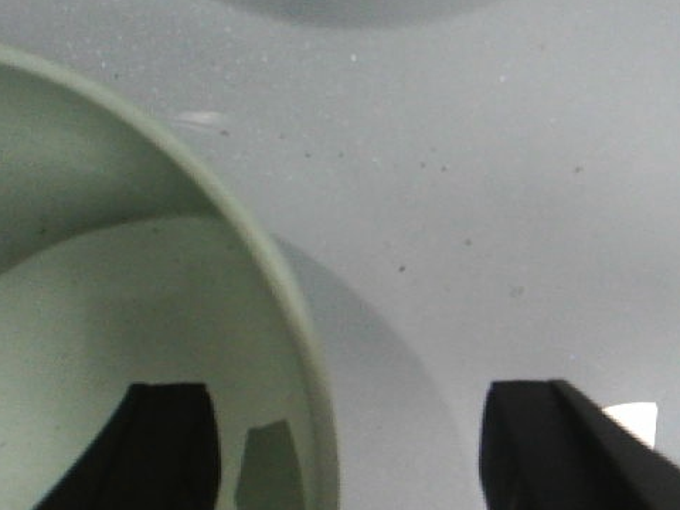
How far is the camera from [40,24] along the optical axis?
0.167 metres

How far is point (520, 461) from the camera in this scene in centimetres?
9.1

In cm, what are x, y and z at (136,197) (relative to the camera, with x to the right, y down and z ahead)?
(-4.7, -1.3, 16.1)

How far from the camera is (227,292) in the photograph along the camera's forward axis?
0.163 metres

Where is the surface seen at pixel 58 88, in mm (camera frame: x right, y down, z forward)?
(-60, -35, 148)

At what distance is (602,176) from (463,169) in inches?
1.17

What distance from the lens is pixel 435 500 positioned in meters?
0.164

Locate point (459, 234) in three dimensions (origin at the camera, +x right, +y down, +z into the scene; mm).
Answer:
(27, -5, 158)

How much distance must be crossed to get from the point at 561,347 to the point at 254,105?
3.50 inches

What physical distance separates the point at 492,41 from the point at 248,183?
6.3 cm

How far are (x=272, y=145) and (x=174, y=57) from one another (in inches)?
1.22

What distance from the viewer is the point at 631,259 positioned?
0.154 m

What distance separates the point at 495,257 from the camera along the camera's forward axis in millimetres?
157

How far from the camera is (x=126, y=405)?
105 millimetres

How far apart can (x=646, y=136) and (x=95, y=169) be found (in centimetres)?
12.1

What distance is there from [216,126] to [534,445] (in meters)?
0.104

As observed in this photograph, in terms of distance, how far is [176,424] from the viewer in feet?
0.328

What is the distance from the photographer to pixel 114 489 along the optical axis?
0.284 ft
